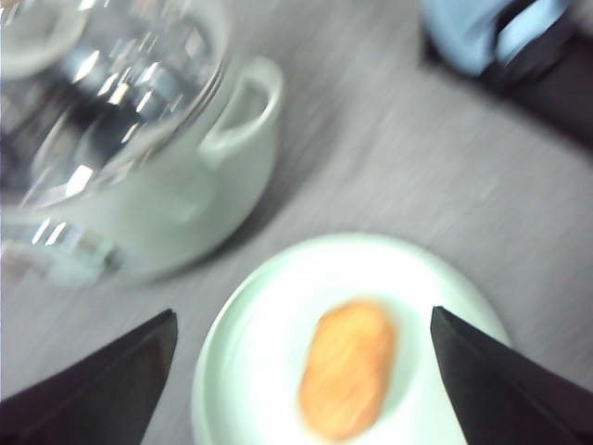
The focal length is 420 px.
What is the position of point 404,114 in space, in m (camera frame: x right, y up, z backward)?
(0.093, 0.100, -0.393)

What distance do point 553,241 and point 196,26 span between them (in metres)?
0.316

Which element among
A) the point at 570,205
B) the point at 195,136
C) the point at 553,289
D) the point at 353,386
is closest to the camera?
the point at 353,386

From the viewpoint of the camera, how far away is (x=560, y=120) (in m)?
0.340

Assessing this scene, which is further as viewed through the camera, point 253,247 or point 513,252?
point 253,247

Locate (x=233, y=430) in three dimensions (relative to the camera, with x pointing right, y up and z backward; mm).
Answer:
(-49, -143, -288)

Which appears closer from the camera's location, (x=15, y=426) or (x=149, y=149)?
(x=15, y=426)

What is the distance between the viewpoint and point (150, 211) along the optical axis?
26.9 centimetres

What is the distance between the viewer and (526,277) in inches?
11.90

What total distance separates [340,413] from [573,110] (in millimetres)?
311

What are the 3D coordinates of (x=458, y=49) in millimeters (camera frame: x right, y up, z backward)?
(127, 143, -350)

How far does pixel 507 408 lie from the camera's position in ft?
0.284

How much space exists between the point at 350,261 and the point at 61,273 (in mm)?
209

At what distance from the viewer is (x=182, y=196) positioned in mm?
275

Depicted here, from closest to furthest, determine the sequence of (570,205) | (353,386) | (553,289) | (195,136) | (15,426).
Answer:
(15,426) < (353,386) < (195,136) < (553,289) < (570,205)

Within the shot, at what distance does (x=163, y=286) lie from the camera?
35.3cm

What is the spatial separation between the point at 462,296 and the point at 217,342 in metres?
0.172

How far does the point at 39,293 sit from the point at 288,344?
23.3cm

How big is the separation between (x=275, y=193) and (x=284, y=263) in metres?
0.084

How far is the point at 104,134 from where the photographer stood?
0.405 m

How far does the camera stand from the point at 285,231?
0.357m

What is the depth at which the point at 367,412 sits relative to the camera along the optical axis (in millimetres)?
234
